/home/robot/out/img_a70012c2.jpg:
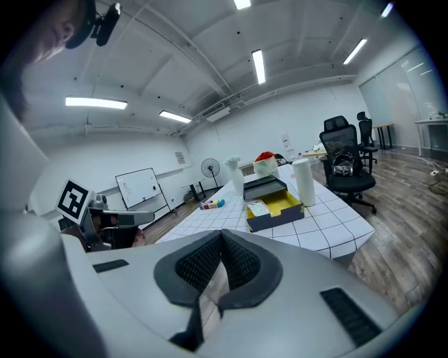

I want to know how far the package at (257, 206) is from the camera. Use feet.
1.4
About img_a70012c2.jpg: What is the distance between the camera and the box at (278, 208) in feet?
1.3
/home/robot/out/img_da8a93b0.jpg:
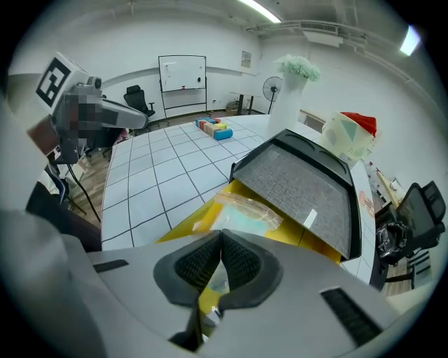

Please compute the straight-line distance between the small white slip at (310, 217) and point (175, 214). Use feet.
0.6
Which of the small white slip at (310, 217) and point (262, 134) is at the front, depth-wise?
small white slip at (310, 217)
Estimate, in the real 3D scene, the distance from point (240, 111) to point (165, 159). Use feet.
11.8
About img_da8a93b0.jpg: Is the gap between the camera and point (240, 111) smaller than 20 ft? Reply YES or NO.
YES
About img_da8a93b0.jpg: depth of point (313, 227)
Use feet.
0.3
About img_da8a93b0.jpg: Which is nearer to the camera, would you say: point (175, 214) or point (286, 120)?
point (175, 214)
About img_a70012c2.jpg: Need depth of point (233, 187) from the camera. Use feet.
3.4
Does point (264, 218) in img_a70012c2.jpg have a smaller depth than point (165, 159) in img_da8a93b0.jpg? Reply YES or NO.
NO
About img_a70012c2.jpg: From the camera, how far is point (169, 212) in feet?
10.9
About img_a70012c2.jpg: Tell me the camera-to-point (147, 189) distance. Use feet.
9.0
